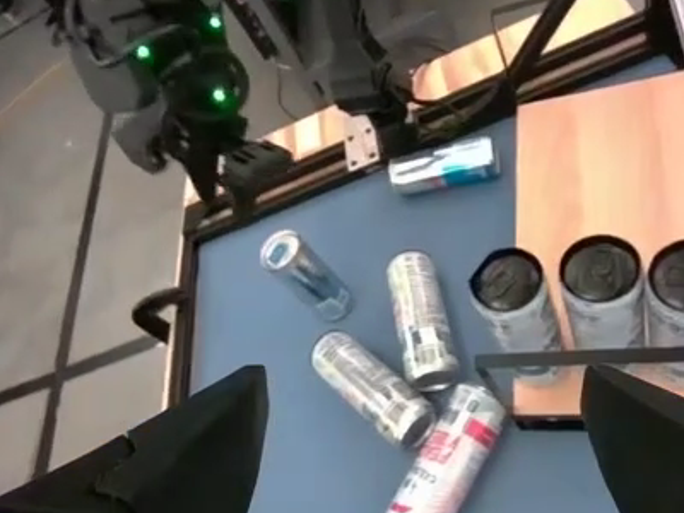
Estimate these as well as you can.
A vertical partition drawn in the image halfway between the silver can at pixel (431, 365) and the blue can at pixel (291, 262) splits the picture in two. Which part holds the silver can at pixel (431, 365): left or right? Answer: Right.
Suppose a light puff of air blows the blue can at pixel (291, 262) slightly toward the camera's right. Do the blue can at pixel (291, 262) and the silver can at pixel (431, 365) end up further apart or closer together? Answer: Closer together.
